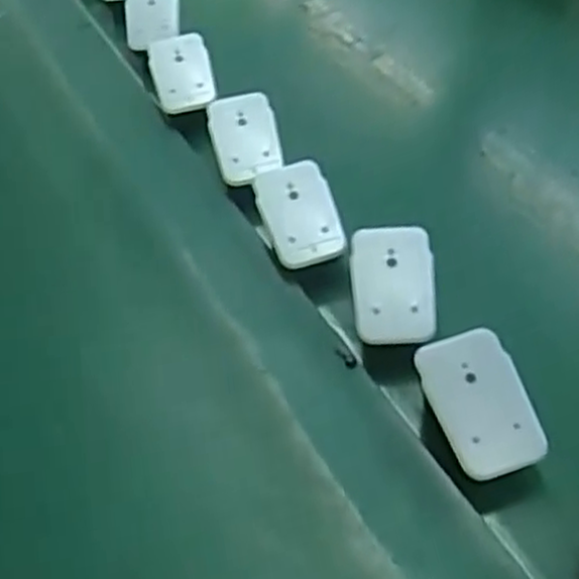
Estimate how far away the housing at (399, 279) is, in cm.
43.5
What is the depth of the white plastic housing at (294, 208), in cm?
48.5
